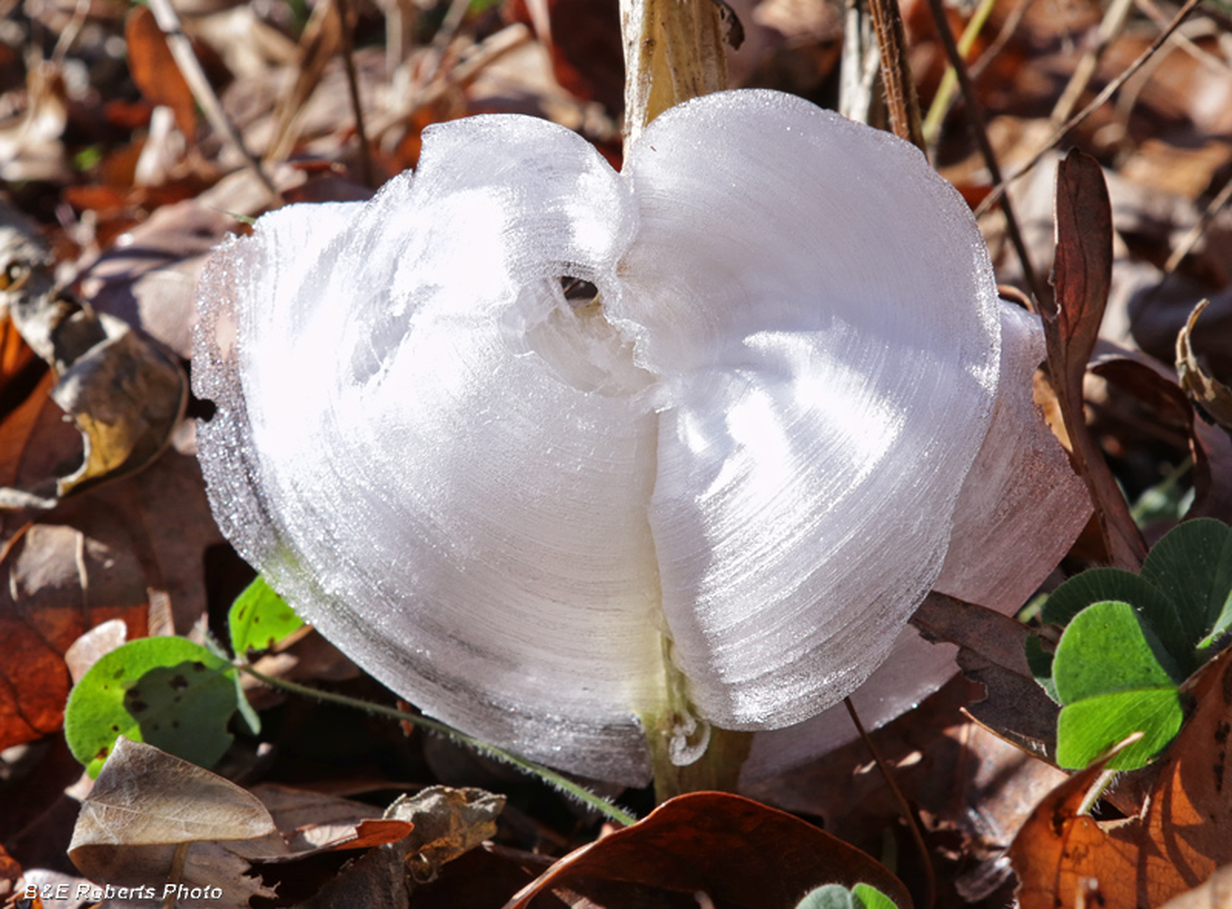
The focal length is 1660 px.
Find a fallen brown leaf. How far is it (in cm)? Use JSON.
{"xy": [1083, 333], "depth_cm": 17.9}
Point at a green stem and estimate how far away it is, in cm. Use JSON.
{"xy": [461, 738], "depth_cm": 18.5}
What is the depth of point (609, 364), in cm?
17.0
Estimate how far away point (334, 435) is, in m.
0.17
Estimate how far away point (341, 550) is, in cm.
16.9
